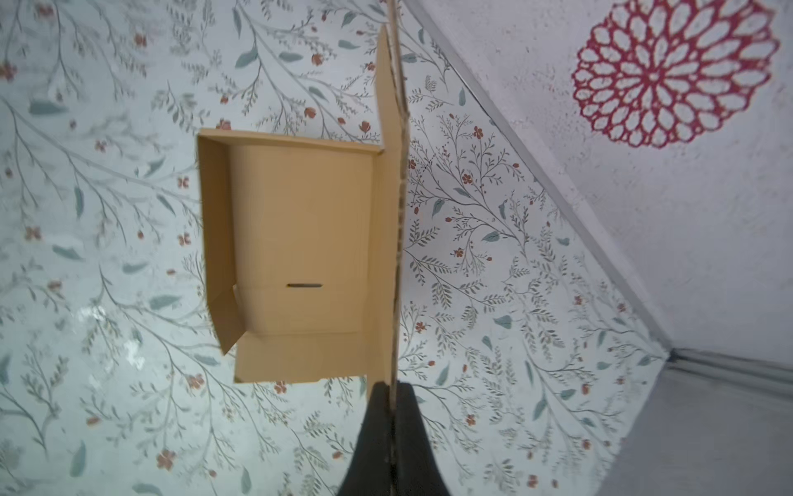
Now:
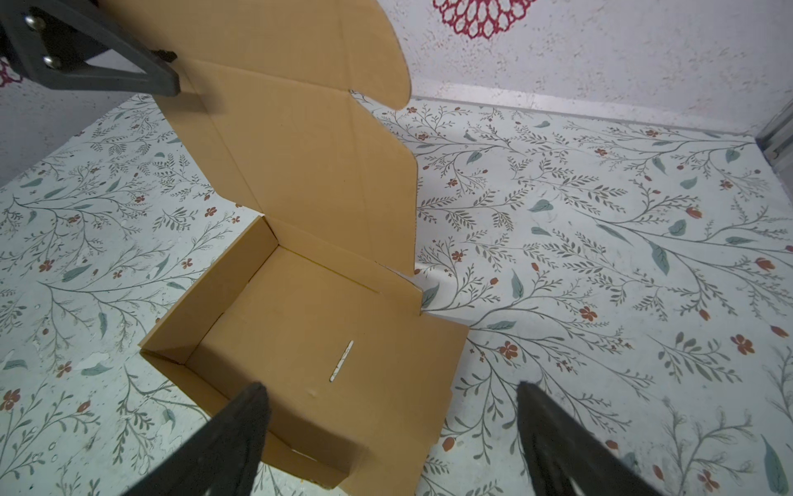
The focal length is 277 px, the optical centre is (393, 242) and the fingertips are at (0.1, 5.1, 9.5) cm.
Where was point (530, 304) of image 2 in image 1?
[442, 394]
